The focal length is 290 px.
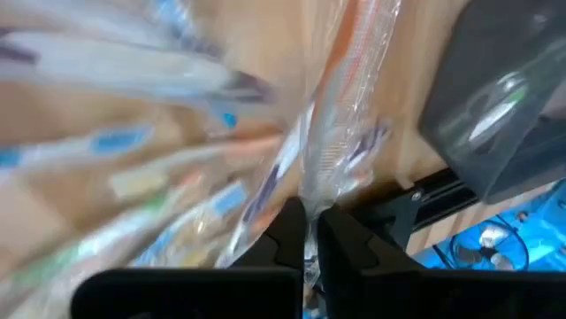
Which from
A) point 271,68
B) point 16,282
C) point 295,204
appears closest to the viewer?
point 295,204

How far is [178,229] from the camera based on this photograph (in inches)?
8.54

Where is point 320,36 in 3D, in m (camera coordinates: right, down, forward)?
(0.022, -0.074, 0.171)

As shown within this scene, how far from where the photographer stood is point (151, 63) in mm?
139

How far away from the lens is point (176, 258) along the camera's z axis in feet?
0.774

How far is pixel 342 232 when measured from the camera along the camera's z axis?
75mm

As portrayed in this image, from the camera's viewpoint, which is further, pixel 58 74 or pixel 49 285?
pixel 49 285

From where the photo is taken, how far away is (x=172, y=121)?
165 millimetres

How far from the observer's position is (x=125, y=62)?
0.135m

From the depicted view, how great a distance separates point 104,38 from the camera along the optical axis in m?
0.126

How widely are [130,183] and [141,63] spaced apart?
0.079 m

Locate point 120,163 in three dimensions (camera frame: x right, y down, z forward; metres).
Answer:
(-0.096, 0.002, 0.169)

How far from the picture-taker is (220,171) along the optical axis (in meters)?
0.203

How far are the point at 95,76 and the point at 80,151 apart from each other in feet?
0.151

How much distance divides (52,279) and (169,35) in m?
0.188

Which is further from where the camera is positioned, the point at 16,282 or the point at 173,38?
the point at 16,282

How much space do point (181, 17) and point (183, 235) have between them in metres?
0.157
